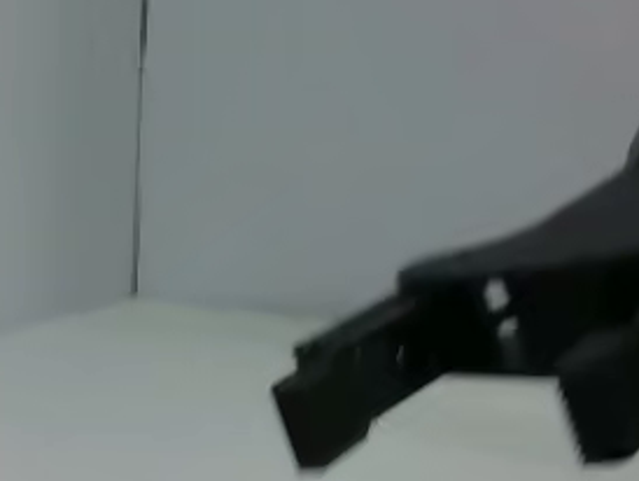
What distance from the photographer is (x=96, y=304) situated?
2.982 feet

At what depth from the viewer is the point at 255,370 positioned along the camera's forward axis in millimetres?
773

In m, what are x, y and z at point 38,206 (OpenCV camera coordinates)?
(-0.166, -0.020, 0.831)

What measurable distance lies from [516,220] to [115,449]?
338 mm

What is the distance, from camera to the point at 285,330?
0.874 meters

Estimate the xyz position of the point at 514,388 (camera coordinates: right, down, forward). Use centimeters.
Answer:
(10.1, 7.8, 76.7)

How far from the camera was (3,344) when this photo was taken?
2.589 ft

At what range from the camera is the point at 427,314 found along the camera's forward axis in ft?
1.028

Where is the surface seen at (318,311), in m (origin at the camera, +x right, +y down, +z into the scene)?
(-0.001, 0.046, 0.912)

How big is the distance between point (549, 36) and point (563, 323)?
1.848 feet

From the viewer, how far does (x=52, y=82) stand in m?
0.830

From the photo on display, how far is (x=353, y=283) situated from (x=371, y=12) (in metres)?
0.168

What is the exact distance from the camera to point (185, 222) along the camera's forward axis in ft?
3.060

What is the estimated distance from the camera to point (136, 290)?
3.120 ft

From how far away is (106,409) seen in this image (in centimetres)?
67.7
